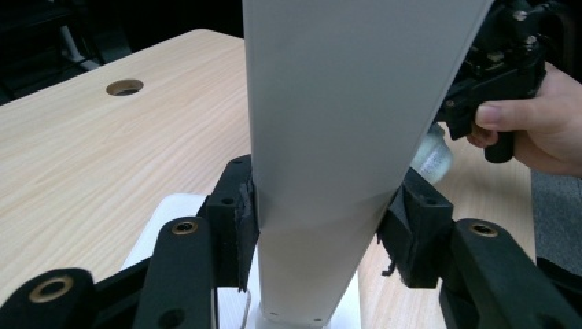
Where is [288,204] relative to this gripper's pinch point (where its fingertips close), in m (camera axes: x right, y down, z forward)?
(-0.011, 0.006, -0.020)

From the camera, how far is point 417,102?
0.066m

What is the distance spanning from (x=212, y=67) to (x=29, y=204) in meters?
0.309

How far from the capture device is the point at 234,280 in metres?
0.080

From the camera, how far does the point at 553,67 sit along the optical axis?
0.222m

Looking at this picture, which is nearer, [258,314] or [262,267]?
[262,267]

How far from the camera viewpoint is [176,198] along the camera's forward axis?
0.279 metres

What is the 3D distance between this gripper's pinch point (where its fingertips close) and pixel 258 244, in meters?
0.035

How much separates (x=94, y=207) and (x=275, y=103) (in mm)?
267

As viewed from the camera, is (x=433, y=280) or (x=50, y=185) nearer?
(x=433, y=280)

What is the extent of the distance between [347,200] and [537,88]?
22.1 cm

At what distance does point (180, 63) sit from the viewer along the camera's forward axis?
0.485m

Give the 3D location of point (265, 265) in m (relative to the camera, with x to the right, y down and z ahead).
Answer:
(-0.011, 0.046, 0.134)

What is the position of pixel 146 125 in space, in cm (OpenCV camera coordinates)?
(-17.3, -4.7, 35.8)

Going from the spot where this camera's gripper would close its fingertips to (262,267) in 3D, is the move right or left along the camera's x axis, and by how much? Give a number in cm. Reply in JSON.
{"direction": "left", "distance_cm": 2.3}

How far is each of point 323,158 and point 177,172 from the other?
258 millimetres

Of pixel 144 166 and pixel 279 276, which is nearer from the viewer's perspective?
pixel 279 276

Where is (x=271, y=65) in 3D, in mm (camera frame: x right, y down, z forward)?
(-4, -21, 62)

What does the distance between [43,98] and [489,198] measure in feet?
1.811

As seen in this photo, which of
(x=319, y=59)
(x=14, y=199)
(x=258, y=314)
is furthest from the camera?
(x=14, y=199)

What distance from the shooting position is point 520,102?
0.714 ft

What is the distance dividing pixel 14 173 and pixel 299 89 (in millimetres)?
354

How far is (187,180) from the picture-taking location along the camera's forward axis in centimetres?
29.7

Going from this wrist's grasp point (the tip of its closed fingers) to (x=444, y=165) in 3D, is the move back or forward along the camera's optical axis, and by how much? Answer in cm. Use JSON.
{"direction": "forward", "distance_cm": 12.9}

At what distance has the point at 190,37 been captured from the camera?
22.57 inches

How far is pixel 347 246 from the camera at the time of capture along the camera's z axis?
4.27 inches

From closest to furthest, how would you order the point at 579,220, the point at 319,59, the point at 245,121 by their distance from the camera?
the point at 319,59 → the point at 245,121 → the point at 579,220
